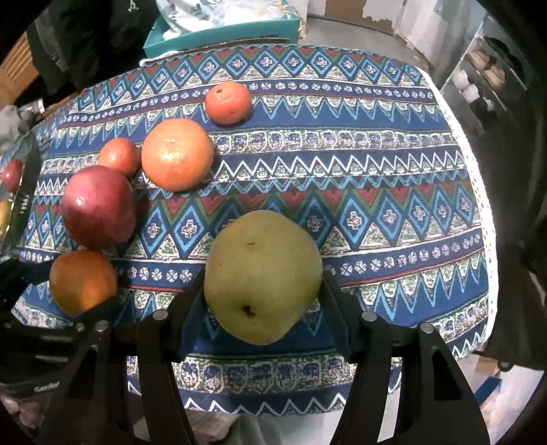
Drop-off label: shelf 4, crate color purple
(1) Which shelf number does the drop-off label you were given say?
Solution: The label says shelf 4.
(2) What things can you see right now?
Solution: Several fruits, a patterned cloth, a bowl, gripper fingers
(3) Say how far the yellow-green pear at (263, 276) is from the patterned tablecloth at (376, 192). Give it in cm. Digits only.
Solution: 15.5
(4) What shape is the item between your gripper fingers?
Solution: Roughly round
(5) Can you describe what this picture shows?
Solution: My black gripper is around a round yellow-green fruit above a table with a blue patterned cloth, with several reddish and orange fruits to the left.
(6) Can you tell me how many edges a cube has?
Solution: A cube has 12 edges.
